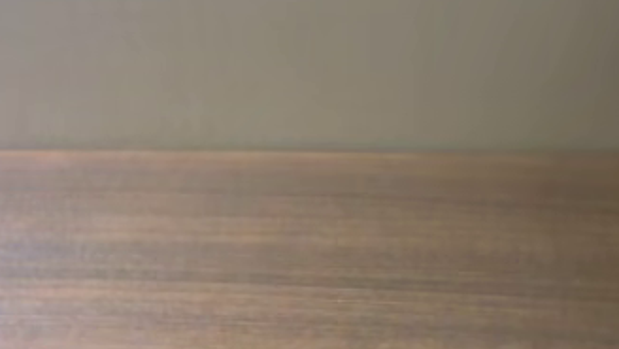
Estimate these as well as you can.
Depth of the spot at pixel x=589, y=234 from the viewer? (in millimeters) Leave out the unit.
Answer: 463
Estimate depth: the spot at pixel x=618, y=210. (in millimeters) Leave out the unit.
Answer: 491
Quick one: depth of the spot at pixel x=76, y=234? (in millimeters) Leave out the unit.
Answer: 532
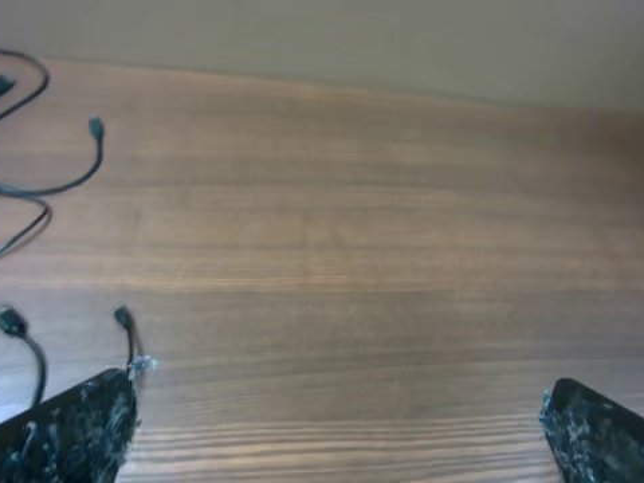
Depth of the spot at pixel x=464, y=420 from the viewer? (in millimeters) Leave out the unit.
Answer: 346
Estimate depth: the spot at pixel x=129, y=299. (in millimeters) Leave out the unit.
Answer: 379
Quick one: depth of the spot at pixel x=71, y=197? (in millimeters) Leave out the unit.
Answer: 446
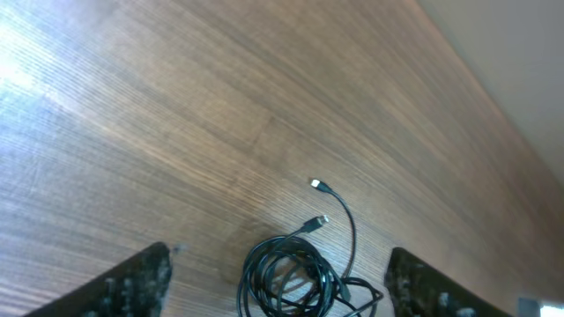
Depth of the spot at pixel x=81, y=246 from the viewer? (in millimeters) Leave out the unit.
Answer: 222
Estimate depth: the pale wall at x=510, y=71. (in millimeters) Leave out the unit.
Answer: 467
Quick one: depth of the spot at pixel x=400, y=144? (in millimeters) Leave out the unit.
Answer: 402
